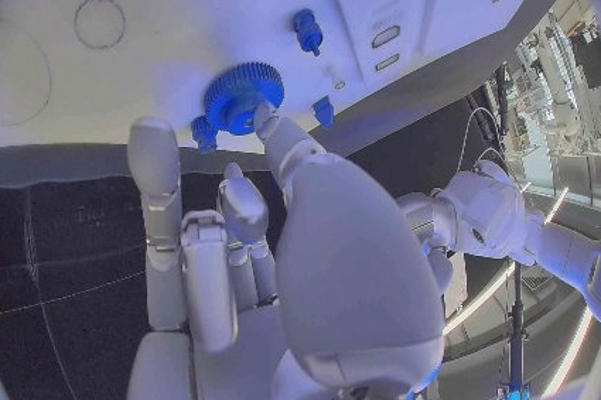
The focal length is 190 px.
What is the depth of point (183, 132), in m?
0.148
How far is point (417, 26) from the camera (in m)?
0.113
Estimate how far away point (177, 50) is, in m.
0.078
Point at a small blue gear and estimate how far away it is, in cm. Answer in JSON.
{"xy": [231, 102], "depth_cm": 11.9}
